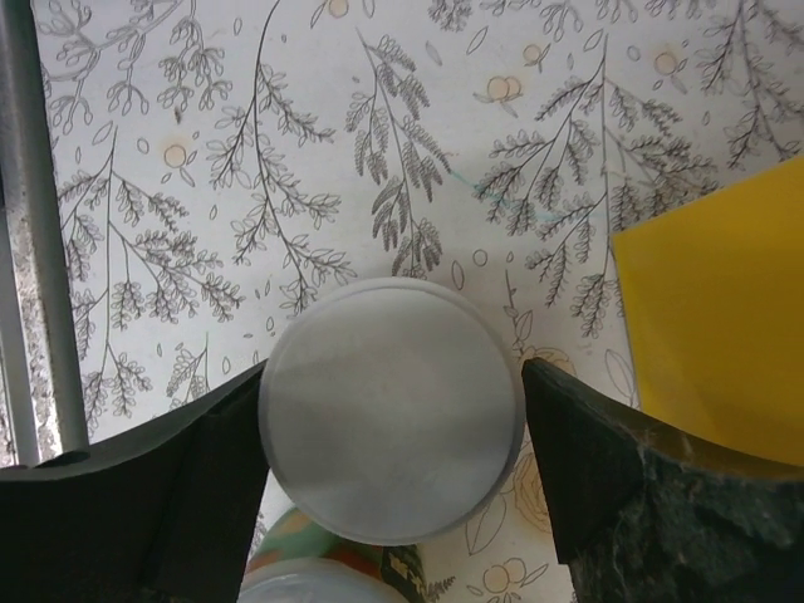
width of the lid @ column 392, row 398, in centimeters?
6.2 cm

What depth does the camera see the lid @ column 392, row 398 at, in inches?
4.6 in

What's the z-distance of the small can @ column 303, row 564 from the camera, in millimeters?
126 mm

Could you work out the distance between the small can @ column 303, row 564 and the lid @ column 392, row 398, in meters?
0.052 m

